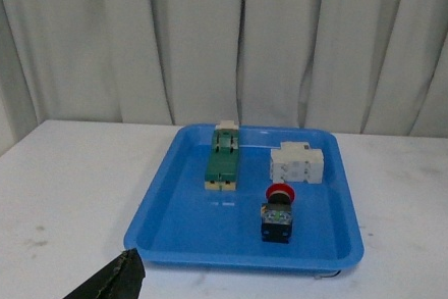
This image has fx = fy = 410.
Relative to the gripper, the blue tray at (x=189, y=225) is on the left.
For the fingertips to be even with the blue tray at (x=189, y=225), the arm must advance 0.333m.
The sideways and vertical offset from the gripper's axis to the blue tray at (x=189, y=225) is 0.101m to the left and 0.248m down.
